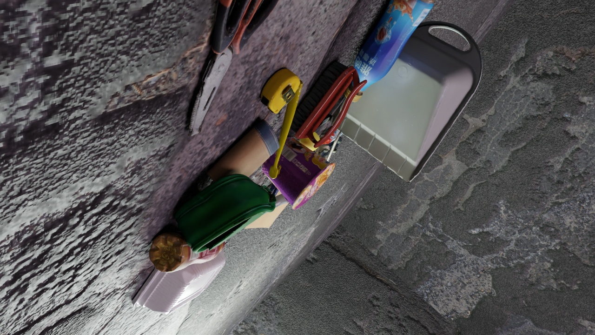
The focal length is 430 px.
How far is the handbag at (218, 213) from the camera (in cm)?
63.0
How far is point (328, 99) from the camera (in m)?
0.680
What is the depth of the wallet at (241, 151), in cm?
63.9
